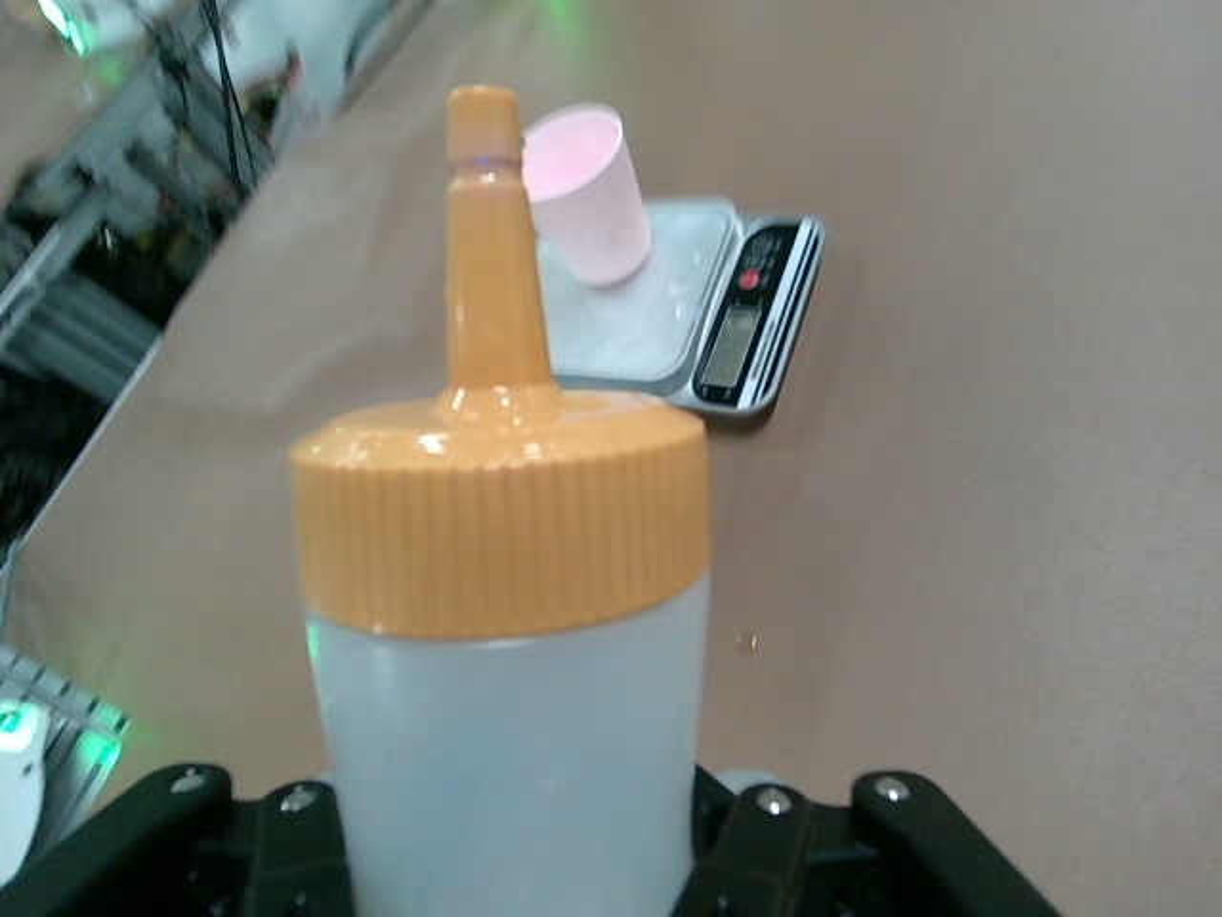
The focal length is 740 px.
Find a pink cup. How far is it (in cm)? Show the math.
Pixel: (589, 191)
Edge pixels: (561, 109), (607, 285)
Span in pixels = √((607 - 561)² + (285 - 109)²) = 182 px
Physical span ≈ 10.6 cm
Distance = focal length · physical span / span in pixels = 740 · 10.6 / 182 = 43.1 cm
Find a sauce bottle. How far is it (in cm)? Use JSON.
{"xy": [501, 633], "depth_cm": 7.7}
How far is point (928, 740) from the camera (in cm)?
32.2
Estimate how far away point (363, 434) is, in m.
0.084
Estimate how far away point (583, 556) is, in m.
0.078
